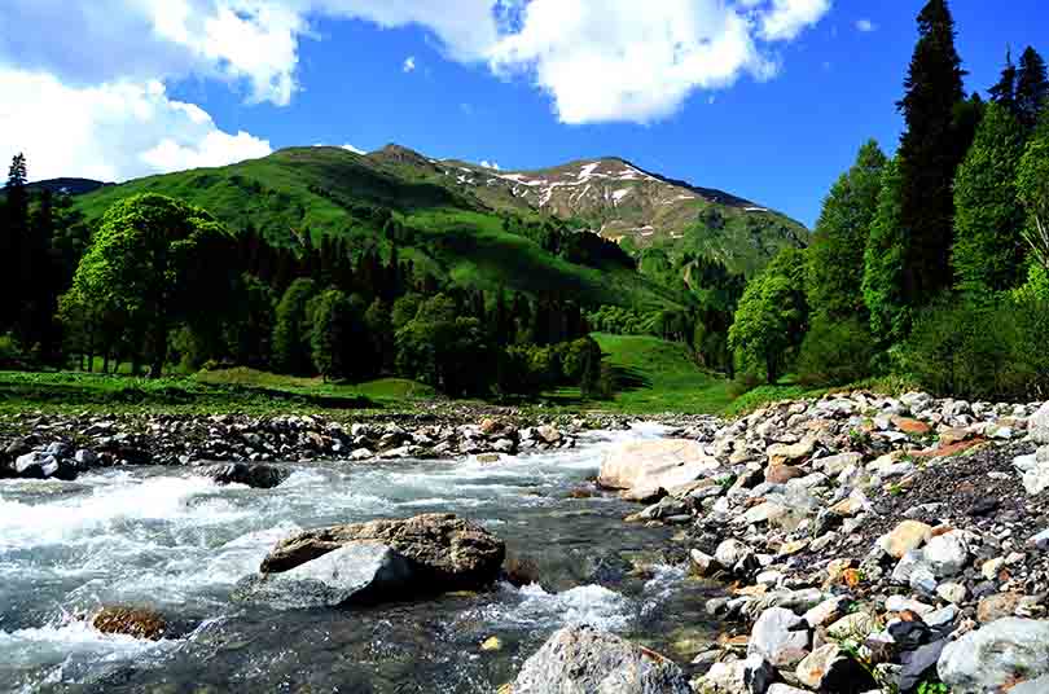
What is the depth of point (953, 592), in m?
8.195
